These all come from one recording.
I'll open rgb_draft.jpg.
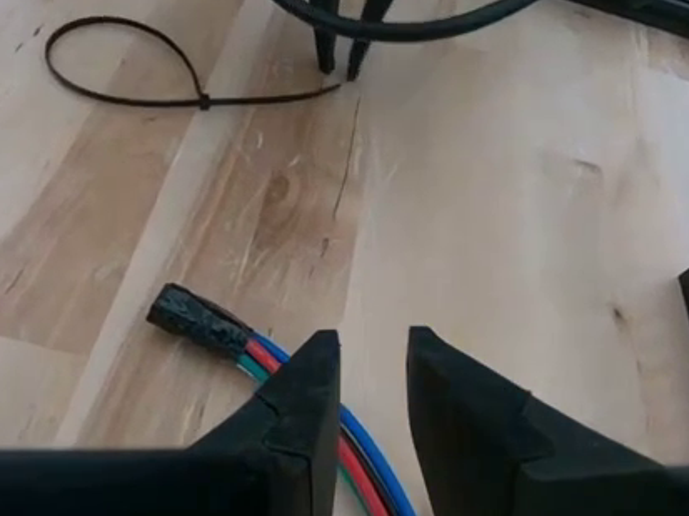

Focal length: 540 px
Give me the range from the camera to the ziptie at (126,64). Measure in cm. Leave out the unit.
26.3
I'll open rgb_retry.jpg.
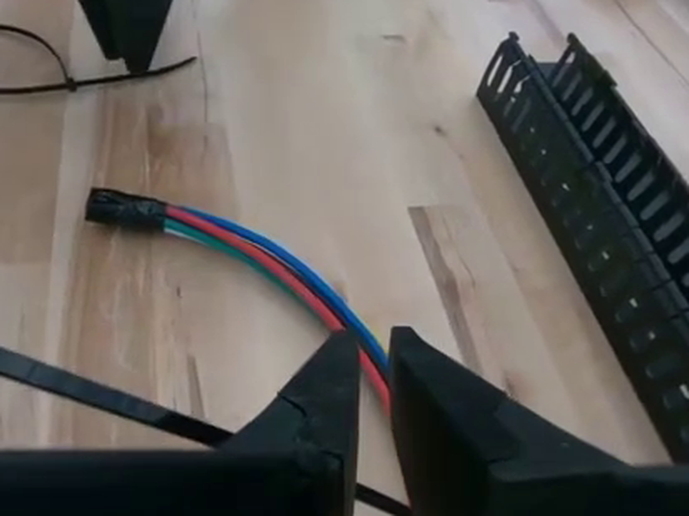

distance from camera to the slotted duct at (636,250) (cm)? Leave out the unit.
25.3
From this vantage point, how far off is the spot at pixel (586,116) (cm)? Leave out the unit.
33.5
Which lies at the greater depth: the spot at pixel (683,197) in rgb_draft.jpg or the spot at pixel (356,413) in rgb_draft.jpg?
spot at pixel (683,197) in rgb_draft.jpg
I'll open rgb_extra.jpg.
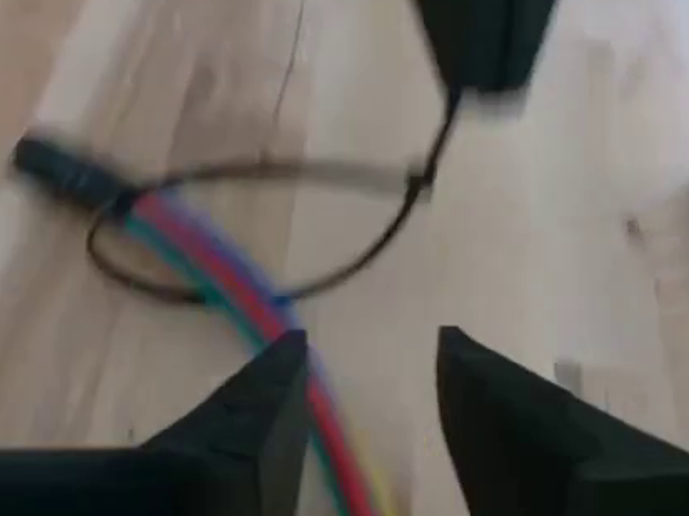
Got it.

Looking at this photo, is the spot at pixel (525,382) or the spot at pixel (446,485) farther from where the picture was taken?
spot at pixel (446,485)
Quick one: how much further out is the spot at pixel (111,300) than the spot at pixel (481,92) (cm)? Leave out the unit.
5.6
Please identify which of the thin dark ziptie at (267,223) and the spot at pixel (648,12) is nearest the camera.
thin dark ziptie at (267,223)
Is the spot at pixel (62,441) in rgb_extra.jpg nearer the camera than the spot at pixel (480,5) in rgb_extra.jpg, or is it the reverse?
spot at pixel (480,5) in rgb_extra.jpg
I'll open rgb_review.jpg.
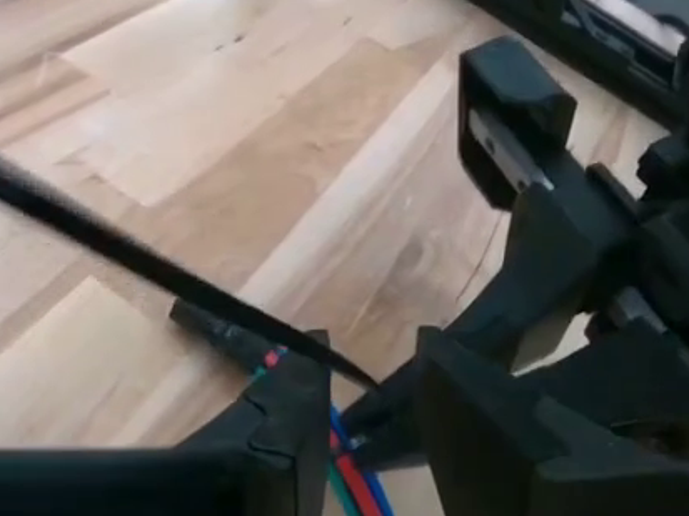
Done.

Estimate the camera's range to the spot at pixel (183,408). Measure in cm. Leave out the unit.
17.1
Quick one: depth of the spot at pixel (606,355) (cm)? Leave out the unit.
12.5
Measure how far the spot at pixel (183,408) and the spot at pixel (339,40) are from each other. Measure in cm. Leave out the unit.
23.3
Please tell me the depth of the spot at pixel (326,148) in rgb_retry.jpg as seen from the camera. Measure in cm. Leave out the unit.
30.9
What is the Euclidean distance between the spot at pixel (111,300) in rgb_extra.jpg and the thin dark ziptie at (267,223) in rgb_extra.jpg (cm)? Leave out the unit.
5.2
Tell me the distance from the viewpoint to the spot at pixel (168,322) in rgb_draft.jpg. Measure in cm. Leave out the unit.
18.9
